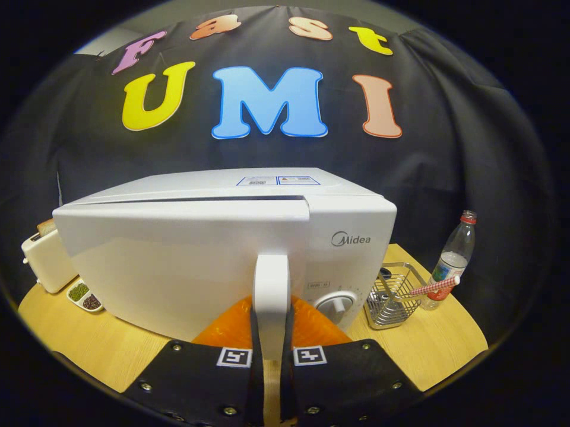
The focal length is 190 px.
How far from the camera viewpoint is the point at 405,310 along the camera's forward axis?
0.21 meters

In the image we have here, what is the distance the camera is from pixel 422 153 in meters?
0.50

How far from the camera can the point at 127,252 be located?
0.12 metres

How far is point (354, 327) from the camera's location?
0.23 m

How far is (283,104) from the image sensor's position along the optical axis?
489 millimetres

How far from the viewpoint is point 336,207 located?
116 millimetres

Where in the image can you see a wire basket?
(392,295)

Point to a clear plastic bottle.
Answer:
(453, 258)

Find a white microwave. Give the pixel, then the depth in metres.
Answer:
[219,237], 0.115 metres

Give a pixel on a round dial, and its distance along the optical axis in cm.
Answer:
(336,305), 13.5 cm

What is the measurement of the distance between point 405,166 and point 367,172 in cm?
14.5

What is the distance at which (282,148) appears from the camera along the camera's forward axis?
1.743 ft

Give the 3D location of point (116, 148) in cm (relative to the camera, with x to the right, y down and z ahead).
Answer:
(-59.1, -27.9, 45.7)

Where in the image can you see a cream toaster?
[46, 261]

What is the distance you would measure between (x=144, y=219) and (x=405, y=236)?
2.350 ft

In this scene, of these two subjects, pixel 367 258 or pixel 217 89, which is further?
pixel 217 89

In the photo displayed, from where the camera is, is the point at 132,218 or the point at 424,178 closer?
the point at 132,218

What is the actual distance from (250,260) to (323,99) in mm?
588

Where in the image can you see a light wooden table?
(94,347)

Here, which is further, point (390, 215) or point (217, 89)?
point (217, 89)

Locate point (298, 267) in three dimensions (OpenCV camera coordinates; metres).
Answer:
(0.010, 0.042, 0.126)

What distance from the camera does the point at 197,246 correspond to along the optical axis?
0.12 metres

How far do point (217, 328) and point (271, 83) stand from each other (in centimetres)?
65.4
